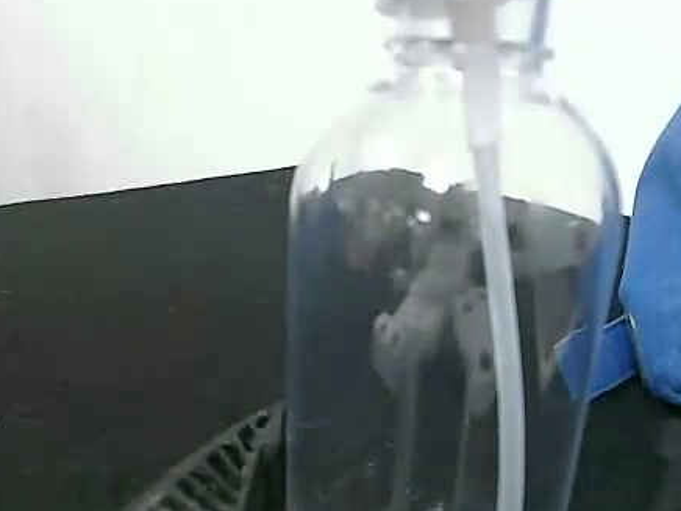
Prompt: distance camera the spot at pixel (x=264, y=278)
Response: Roughly 25.5 centimeters.

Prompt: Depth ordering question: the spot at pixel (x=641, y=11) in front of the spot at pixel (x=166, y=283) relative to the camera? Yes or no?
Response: No.

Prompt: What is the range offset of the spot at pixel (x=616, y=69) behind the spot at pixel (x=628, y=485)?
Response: Roughly 21.3 centimeters.

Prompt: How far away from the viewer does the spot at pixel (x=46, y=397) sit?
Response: Roughly 18.1 centimeters.

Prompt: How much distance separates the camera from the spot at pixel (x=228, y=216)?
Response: Roughly 31.7 centimeters.

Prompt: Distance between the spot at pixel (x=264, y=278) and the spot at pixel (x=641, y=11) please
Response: Roughly 22.9 centimeters.

